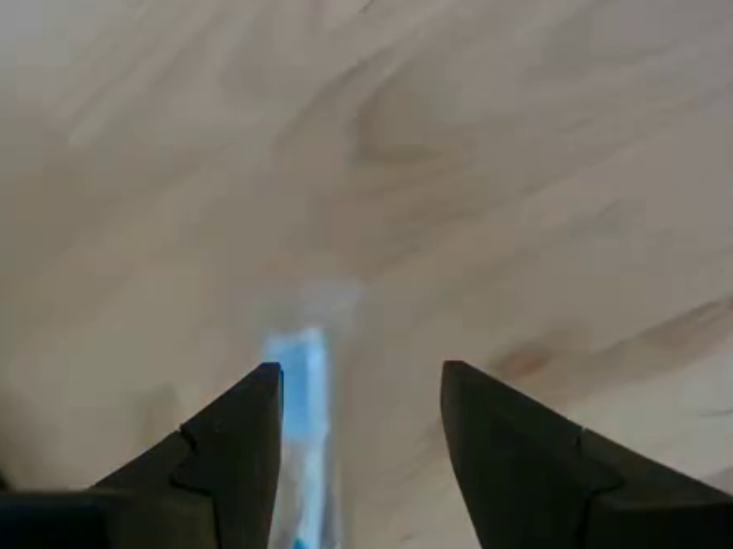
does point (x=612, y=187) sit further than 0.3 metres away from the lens No.
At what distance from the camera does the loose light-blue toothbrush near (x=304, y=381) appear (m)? 0.150 metres.
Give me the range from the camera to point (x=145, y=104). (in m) 0.131 metres.
